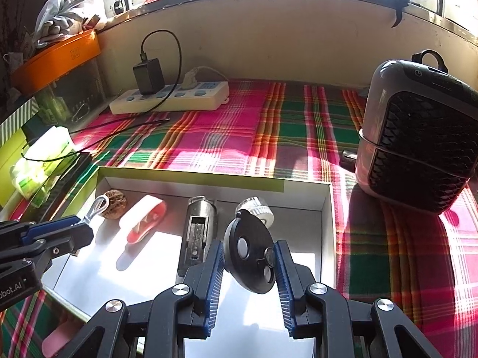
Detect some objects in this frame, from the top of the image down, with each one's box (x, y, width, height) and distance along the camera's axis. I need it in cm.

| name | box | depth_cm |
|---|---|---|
| black power adapter | [133, 53, 32, 42] | 35.6 |
| white power strip | [110, 82, 119, 32] | 33.5 |
| white ribbed cap | [236, 197, 38, 31] | 16.8 |

